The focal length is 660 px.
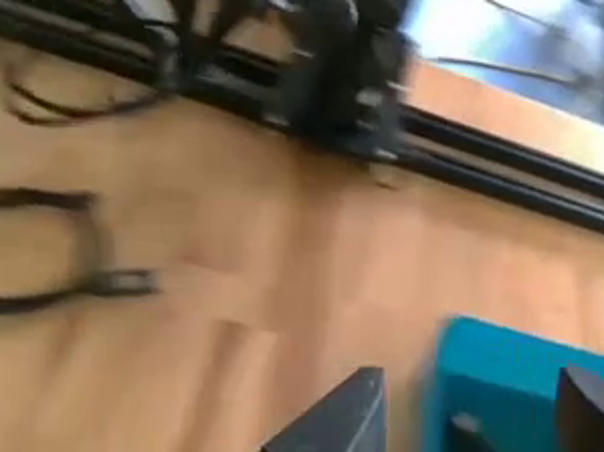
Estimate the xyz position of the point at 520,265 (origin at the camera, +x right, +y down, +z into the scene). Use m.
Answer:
(0.215, 0.038, 0.621)

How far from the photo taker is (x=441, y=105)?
726mm

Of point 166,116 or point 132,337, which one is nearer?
point 132,337

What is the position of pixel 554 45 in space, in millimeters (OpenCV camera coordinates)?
(1006, -725, 2538)

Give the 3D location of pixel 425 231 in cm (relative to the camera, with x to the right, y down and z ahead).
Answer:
(12.0, 0.5, 62.3)

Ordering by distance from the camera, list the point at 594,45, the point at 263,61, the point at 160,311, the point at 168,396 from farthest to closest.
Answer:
the point at 594,45, the point at 263,61, the point at 160,311, the point at 168,396

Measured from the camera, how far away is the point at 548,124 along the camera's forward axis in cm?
75.4

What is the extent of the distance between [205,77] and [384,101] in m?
0.171

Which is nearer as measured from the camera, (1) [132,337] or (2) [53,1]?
(1) [132,337]

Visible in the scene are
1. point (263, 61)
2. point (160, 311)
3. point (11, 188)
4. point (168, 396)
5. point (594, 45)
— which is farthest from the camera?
point (594, 45)

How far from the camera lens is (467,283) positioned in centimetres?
59.4

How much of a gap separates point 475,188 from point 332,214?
165 millimetres

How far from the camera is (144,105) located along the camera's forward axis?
64.6 cm

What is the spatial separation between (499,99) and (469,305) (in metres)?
0.299

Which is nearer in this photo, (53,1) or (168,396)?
(168,396)

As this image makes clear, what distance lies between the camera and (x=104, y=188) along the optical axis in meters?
0.579

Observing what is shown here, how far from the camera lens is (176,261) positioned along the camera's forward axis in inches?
21.56

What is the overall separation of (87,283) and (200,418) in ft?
0.437

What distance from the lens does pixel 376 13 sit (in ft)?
1.817

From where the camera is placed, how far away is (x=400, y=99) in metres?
0.685

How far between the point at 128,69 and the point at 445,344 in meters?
0.394

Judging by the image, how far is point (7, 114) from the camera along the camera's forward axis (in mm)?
607

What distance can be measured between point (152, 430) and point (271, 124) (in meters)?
0.320
